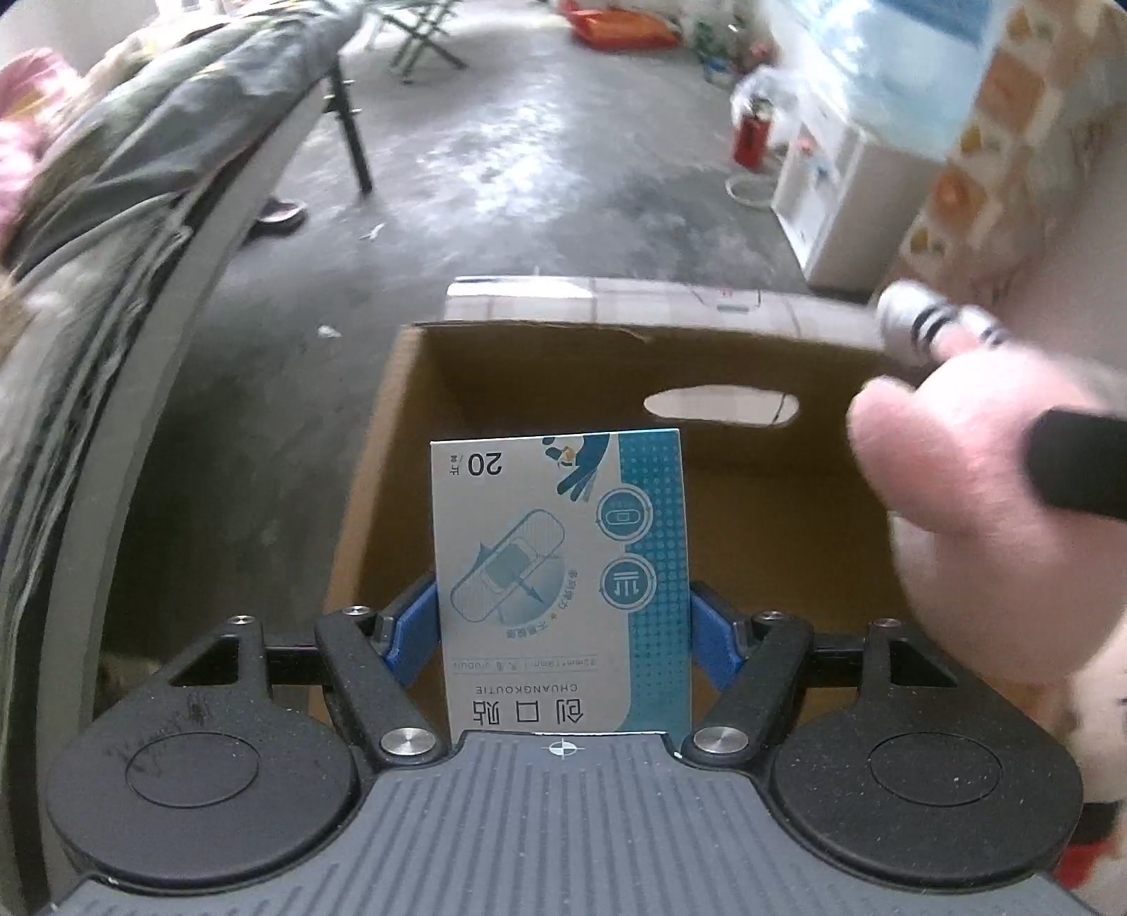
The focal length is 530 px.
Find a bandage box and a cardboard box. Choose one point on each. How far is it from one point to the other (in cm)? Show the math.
Bandage box: pixel (561, 564), depth ≈ 11.9 cm
Cardboard box: pixel (788, 529), depth ≈ 26.7 cm
Offset in the image plane ≈ 12.2 cm
Depth offset = 26.7 - 11.9 = 14.8 cm
Distance = √(offset in the image plane² + depth offset²) = √(12.2² + 14.8²) = 19.2 cm
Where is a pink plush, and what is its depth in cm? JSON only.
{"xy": [968, 548], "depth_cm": 7.3}
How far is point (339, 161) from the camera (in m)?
1.15
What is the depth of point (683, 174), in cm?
106.7
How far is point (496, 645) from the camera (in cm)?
11.6
